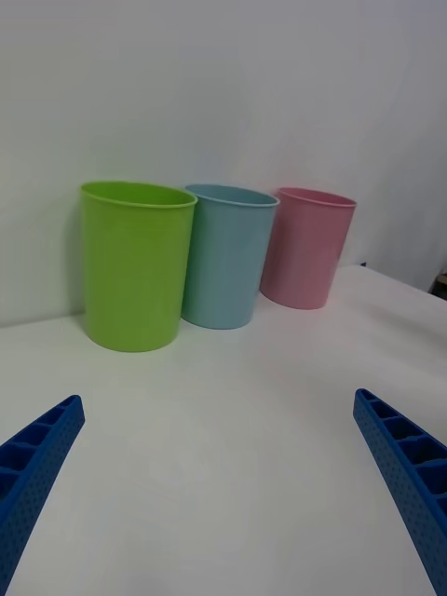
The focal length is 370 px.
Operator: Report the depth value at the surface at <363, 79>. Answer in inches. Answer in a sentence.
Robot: The surface at <363, 79> has a depth from the camera of 29.8 in.
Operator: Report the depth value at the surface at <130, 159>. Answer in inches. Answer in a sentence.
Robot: The surface at <130, 159> has a depth from the camera of 21.5 in.
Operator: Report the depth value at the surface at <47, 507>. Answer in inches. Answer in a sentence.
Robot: The surface at <47, 507> has a depth from the camera of 12.3 in.
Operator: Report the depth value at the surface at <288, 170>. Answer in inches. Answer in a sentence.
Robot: The surface at <288, 170> has a depth from the camera of 29.2 in.
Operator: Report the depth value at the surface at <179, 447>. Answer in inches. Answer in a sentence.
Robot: The surface at <179, 447> has a depth from the camera of 15.3 in.
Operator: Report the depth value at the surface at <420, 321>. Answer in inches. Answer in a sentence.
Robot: The surface at <420, 321> has a depth from the camera of 29.6 in.
